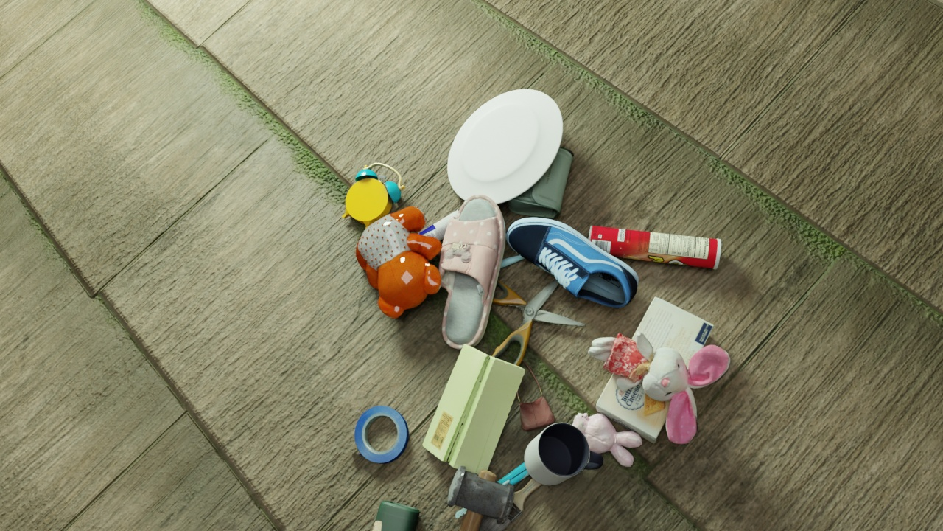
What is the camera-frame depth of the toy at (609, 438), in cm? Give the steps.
Edge pixels: (574, 416), (639, 446)
Actual size across the view: about 11.3 cm
Apparent size = sqrt((639 - 574)^2 + (446 - 416)^2) = 72 px
Focal length: about 680 px
Distance from the camera = focal length * actual size / apparent size = 680 * 11.3 / 72 = 106.7 cm
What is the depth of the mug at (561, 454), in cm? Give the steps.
Edge pixels: (526, 469), (586, 439)
Actual size across the view: about 10.3 cm
Apparent size = sqrt((586 - 526)^2 + (469 - 439)^2) = 67 px
Distance from the camera = focal length * actual size / apparent size = 680 * 10.3 / 67 = 104.5 cm
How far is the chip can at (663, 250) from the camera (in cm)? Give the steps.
Edge pixels: (591, 240), (721, 254)
Actual size across the view: about 22.3 cm
Apparent size = sqrt((721 - 591)^2 + (254 - 240)^2) = 131 px
Distance from the camera = focal length * actual size / apparent size = 680 * 22.3 / 131 = 115.8 cm
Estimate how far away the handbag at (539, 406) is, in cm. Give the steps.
Edge pixels: (526, 366), (550, 424)
Actual size across the view: about 10.5 cm
Apparent size = sqrt((550 - 526)^2 + (424 - 366)^2) = 63 px
Distance from the camera = focal length * actual size / apparent size = 680 * 10.5 / 63 = 113.3 cm
